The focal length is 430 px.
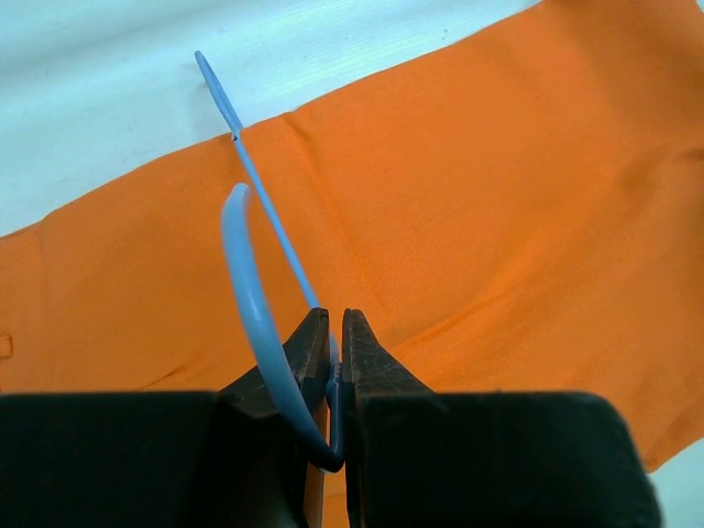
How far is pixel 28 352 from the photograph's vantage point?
25.9 cm

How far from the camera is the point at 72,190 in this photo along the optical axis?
0.274m

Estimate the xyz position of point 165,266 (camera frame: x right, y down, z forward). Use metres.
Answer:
(-0.116, -0.002, 0.263)

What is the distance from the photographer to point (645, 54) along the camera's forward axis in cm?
28.5

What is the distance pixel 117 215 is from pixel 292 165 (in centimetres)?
11.6

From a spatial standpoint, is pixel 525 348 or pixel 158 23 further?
pixel 158 23

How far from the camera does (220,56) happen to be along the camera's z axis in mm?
289

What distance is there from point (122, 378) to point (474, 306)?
215 mm

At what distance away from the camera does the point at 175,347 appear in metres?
0.254

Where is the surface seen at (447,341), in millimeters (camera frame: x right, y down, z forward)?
(54, 42, 254)

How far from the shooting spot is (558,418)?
3.3 cm

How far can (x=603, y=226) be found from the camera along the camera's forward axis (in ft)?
0.875

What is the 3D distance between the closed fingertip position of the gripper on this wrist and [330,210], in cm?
12.7

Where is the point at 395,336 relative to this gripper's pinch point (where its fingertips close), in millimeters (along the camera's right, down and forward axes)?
(30, 23, 105)

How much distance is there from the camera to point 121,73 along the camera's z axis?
28.5 cm

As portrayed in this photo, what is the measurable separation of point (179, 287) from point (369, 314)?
11.5cm

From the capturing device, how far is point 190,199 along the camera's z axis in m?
0.271

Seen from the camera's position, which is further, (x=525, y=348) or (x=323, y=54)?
(x=323, y=54)

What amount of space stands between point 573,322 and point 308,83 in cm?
22.9

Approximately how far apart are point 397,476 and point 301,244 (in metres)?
0.236

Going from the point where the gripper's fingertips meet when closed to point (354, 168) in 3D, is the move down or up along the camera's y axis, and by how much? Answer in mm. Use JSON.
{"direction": "up", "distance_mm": 80}

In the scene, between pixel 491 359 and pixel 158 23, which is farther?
pixel 158 23

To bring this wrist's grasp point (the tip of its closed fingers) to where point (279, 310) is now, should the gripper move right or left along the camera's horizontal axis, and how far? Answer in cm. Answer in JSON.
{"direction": "left", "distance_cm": 3.9}

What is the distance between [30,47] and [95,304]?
18.0cm

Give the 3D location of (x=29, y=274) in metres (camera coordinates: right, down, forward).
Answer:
(-0.204, 0.003, 0.266)
